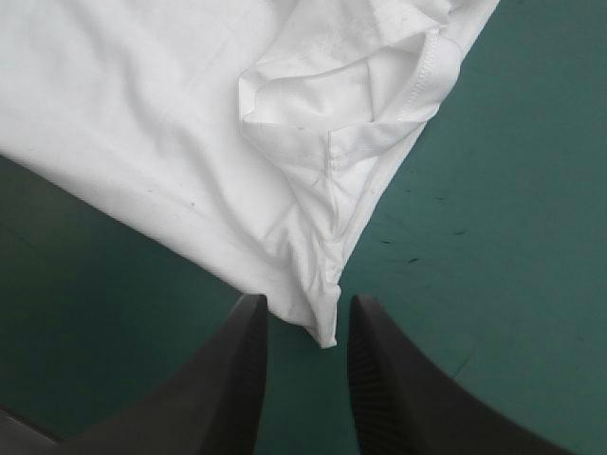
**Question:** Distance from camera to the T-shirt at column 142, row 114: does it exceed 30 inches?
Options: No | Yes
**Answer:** No

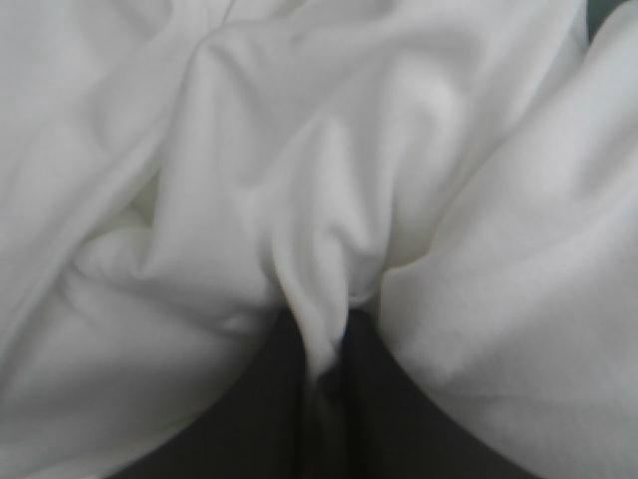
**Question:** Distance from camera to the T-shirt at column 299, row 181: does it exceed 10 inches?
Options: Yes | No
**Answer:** No

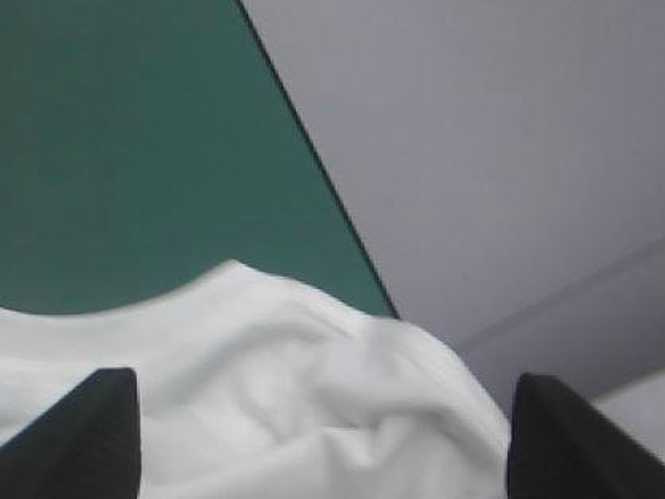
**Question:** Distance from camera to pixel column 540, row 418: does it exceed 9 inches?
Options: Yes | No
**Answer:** No

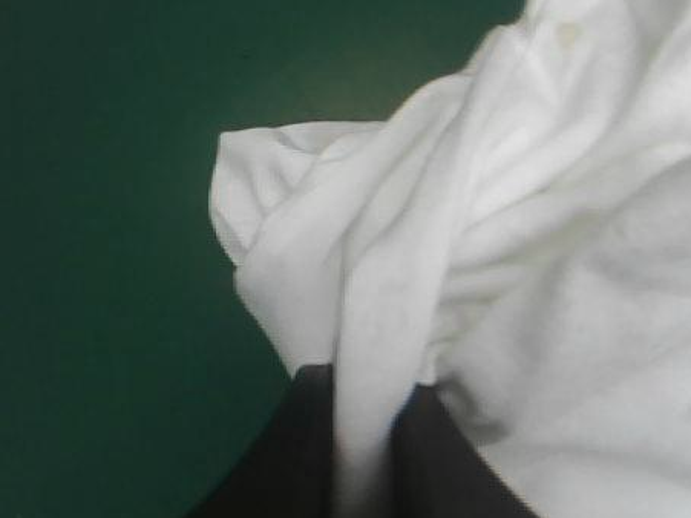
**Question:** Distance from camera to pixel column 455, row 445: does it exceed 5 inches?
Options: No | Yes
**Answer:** No

